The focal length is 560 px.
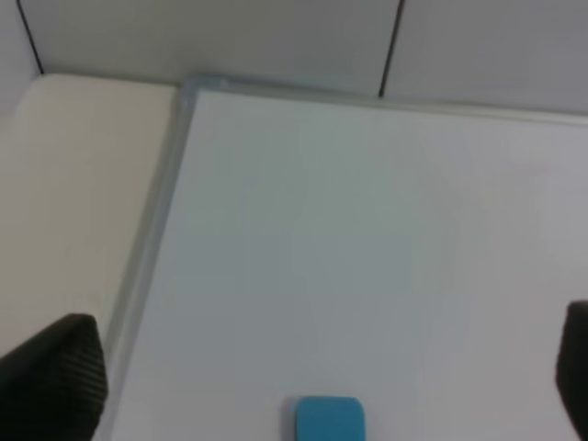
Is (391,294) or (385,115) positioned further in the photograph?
(385,115)

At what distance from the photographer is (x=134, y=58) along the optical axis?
58.7 centimetres

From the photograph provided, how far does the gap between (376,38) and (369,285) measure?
10.07 inches

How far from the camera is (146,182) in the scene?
50.7 centimetres

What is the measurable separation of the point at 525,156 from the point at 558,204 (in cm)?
6.7

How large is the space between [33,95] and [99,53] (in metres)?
0.078

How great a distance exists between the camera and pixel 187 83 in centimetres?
60.4

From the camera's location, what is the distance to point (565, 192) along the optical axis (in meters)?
0.558

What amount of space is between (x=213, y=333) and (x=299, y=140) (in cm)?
23.0

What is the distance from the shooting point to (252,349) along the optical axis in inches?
16.47

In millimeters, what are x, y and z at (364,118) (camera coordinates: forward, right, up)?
(599, 70, 113)

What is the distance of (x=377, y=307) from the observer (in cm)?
45.3

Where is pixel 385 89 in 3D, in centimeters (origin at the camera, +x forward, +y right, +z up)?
(60.6, 9.3, 14.6)

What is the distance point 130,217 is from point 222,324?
5.16 inches

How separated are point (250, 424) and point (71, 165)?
28.5 centimetres

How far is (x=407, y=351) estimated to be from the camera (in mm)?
432

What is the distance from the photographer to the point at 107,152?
1.720ft

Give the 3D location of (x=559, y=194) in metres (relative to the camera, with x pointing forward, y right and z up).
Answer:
(0.555, 0.257, 0.029)

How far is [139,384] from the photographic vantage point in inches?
15.49

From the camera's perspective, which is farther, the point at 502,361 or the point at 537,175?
the point at 537,175
